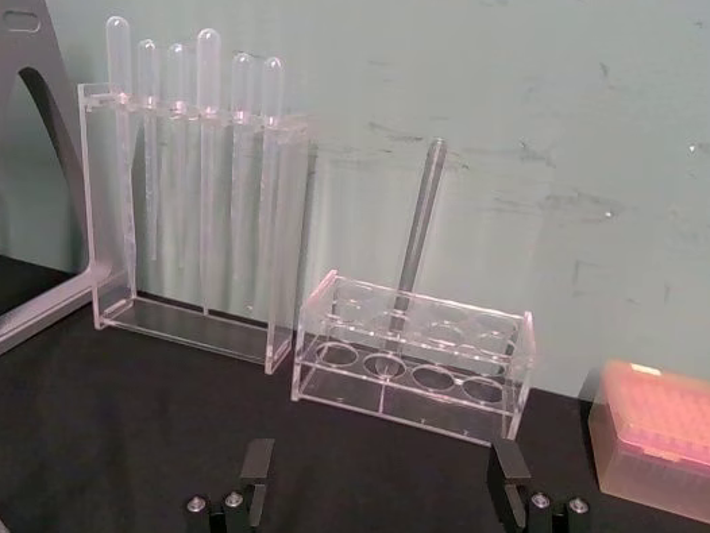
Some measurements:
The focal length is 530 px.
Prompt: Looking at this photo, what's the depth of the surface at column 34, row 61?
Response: about 36.2 cm

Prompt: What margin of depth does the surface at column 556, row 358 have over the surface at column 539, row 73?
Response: about 6.5 cm

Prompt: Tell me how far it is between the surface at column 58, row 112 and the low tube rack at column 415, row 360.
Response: about 32.7 cm

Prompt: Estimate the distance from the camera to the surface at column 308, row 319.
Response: about 36.8 cm

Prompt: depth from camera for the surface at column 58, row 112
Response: about 39.4 cm

